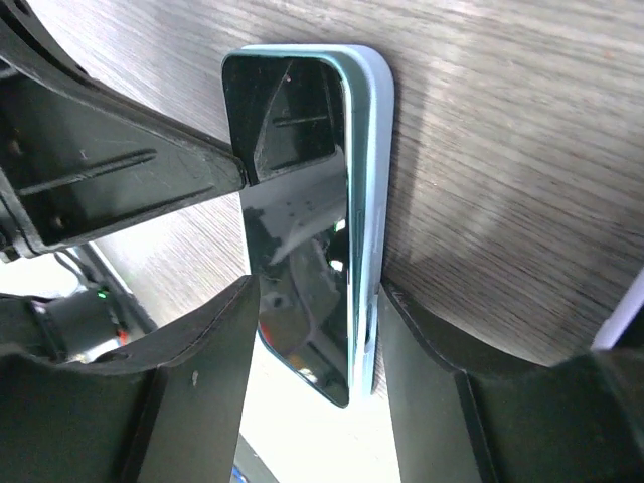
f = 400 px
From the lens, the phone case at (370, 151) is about 11.9cm away.
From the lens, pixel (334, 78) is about 11.4cm away.
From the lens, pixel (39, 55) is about 15.0cm away.
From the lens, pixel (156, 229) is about 29.8cm away.
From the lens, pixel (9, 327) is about 34.7cm away.
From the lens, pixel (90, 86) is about 15.5cm away.
